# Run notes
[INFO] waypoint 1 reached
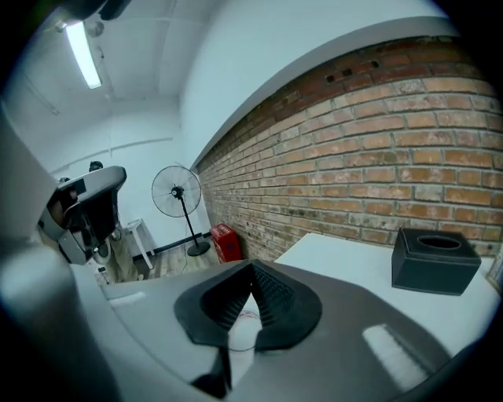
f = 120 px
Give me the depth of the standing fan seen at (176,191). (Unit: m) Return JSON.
{"estimate_m": 1.754}
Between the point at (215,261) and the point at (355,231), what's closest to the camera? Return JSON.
{"estimate": "point at (355,231)"}
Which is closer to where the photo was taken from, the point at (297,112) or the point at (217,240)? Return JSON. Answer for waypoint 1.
{"estimate": "point at (297,112)"}
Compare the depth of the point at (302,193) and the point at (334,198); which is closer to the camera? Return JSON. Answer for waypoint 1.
{"estimate": "point at (334,198)"}
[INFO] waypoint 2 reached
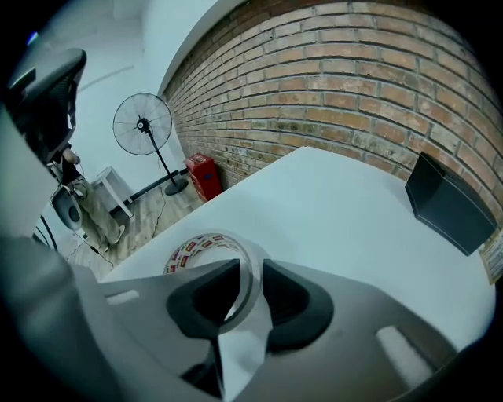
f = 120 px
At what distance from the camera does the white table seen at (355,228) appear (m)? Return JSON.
{"estimate_m": 0.140}
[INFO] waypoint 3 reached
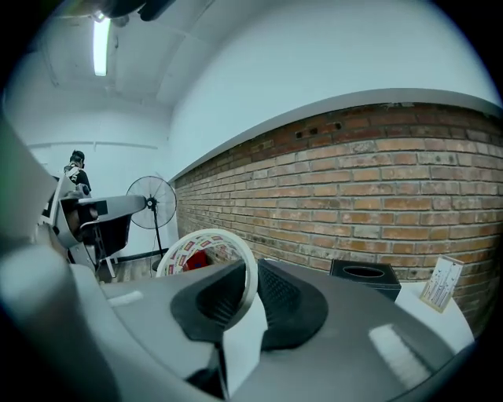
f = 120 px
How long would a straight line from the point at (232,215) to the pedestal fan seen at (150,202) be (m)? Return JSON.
{"estimate_m": 1.589}
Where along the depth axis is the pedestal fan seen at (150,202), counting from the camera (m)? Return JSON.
{"estimate_m": 1.581}
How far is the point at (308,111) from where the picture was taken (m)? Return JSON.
{"estimate_m": 0.434}
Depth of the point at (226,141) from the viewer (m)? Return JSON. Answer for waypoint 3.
{"estimate_m": 0.767}
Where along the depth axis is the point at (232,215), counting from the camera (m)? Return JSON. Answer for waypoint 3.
{"estimate_m": 0.969}
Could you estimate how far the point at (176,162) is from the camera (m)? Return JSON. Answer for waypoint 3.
{"estimate_m": 1.595}
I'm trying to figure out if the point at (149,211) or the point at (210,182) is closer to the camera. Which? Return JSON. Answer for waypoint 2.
{"estimate": "point at (210,182)"}
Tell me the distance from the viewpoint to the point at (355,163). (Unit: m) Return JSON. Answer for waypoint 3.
{"estimate_m": 0.407}
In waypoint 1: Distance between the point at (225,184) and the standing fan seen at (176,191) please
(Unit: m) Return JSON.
{"estimate_m": 0.986}
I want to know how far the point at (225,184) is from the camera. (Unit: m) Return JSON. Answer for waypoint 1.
{"estimate_m": 1.380}
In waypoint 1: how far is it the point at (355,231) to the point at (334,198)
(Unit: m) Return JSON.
{"estimate_m": 0.176}
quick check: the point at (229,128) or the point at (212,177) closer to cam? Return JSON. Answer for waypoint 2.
{"estimate": "point at (229,128)"}
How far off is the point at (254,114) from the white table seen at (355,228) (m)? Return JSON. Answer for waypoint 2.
{"estimate_m": 0.683}
